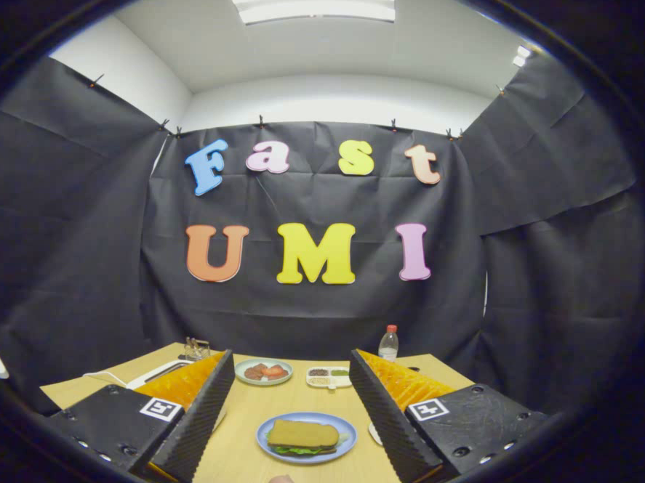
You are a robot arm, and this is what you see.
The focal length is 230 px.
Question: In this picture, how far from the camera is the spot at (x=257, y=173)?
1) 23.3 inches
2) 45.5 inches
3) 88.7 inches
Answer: 2

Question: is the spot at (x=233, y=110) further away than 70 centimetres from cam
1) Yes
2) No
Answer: 1

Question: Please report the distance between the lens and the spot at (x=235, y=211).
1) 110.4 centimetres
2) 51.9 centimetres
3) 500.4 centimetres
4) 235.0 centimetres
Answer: 1

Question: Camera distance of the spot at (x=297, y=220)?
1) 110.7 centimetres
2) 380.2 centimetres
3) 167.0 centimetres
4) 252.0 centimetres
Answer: 1

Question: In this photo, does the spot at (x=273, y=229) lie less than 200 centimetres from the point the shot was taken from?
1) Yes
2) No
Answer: 1

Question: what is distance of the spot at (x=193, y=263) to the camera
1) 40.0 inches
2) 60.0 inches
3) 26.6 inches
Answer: 1

